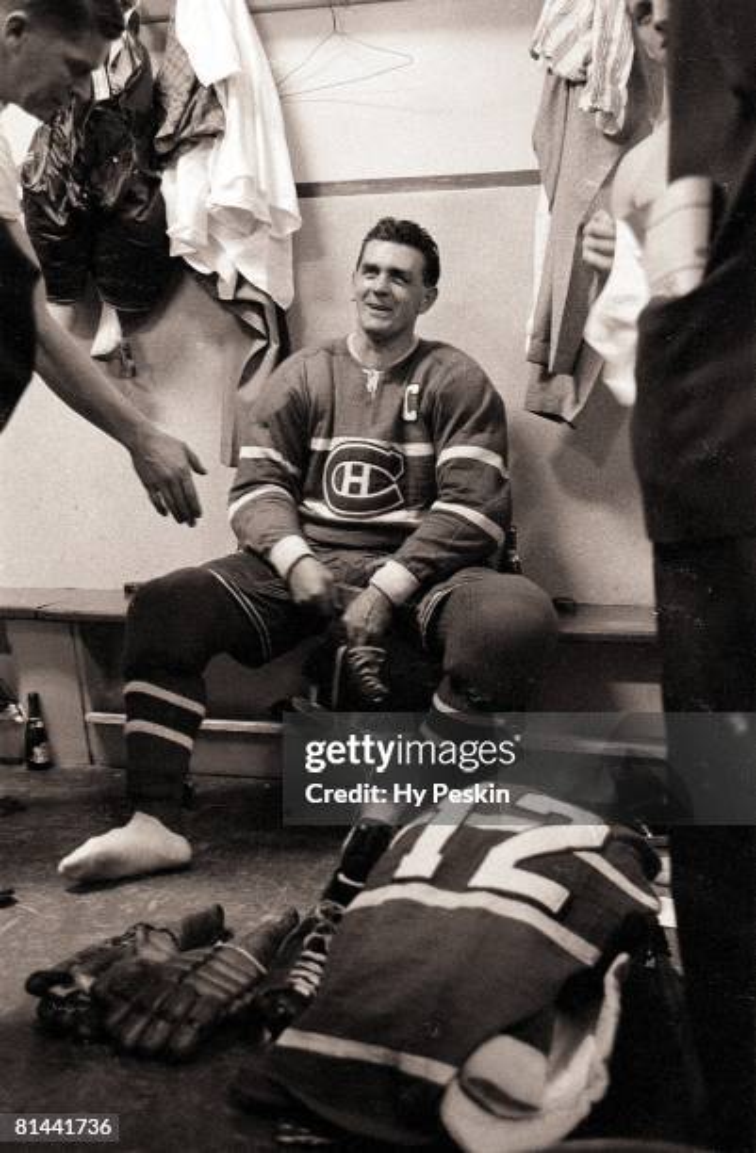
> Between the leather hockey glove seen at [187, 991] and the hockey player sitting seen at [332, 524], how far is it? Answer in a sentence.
That's roughly 1.19 m.
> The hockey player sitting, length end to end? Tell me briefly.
1.46 m end to end.
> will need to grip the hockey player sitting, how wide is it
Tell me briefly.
Just about 0.74 m.
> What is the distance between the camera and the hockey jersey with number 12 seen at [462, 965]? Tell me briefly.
Estimated at 2.13 m.
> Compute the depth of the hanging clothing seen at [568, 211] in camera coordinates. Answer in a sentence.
The depth is 3.21 m.
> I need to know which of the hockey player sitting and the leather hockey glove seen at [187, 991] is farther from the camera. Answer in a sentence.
The farther one is the hockey player sitting.
